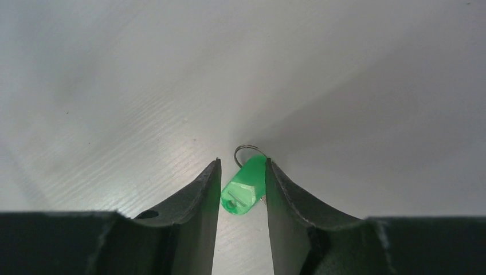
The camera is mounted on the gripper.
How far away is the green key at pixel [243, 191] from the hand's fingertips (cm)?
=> around 2 centimeters
